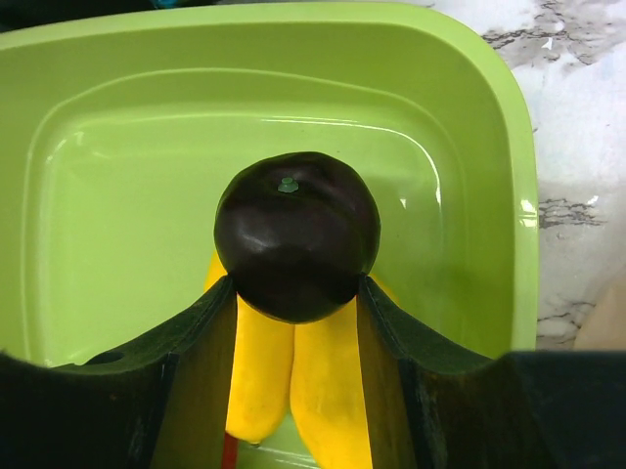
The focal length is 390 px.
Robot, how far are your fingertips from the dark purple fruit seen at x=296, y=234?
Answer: 0.03 m
